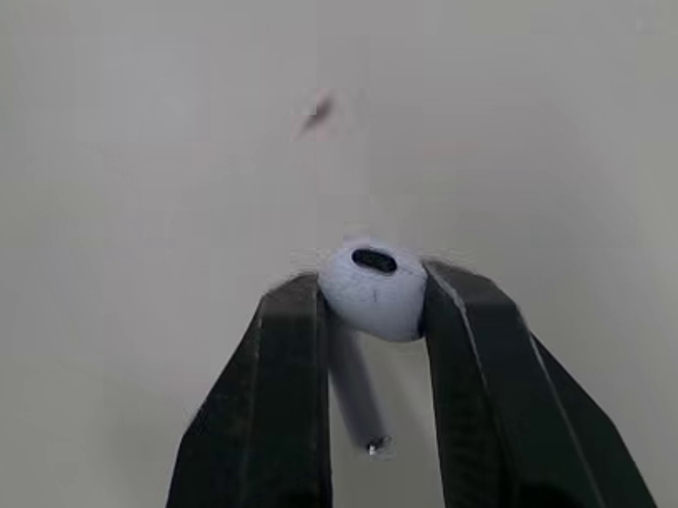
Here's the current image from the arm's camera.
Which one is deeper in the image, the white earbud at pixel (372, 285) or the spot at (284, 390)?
I think the white earbud at pixel (372, 285).

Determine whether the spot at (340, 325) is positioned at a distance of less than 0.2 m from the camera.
yep

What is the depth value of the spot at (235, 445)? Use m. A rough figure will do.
Looks like 0.07 m.

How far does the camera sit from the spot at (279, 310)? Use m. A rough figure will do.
I'd say 0.08 m.

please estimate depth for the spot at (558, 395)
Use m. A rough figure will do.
It's roughly 0.07 m from the lens.

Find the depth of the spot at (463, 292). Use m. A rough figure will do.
0.08 m or so.

